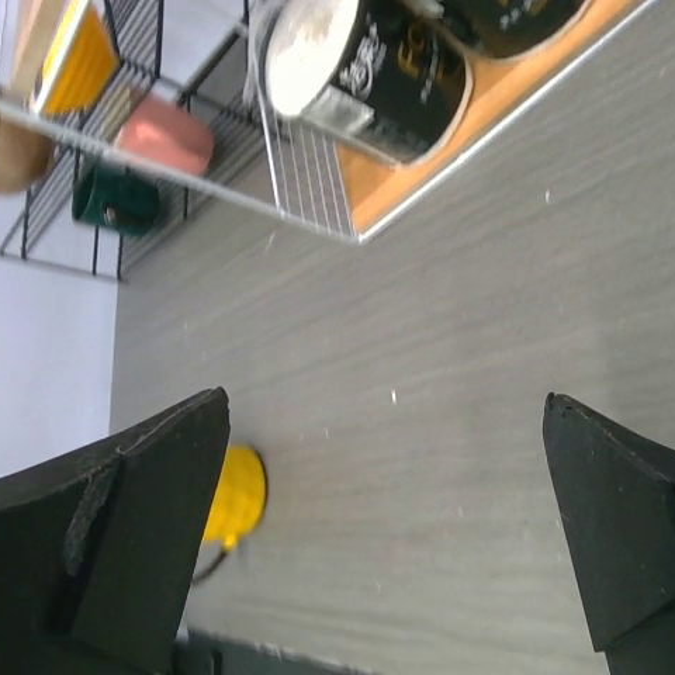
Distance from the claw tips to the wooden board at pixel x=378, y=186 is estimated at 0.305 m.
